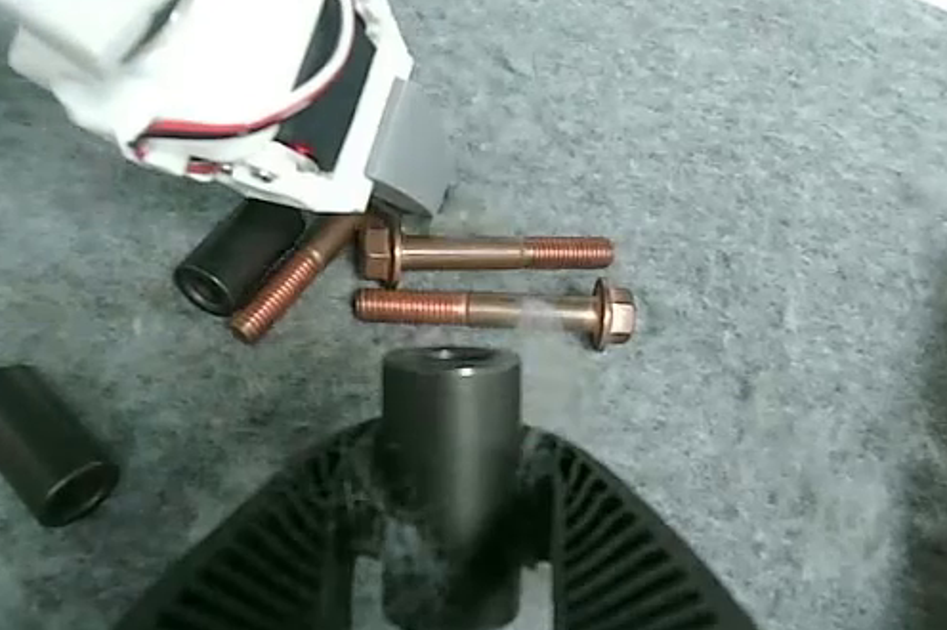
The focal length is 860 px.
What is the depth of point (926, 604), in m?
0.21
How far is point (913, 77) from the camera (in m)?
0.37
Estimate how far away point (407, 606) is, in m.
0.11
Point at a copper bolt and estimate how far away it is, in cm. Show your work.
Position in the image: (390, 252)
Endpoints: (363, 253), (613, 253)
Size in pixels = 613 - 363 = 250 px
Actual size ≈ 7.4 cm
Depth = focal length * actual size / size in pixels = 860 * 7.4 / 250 = 25.5 cm
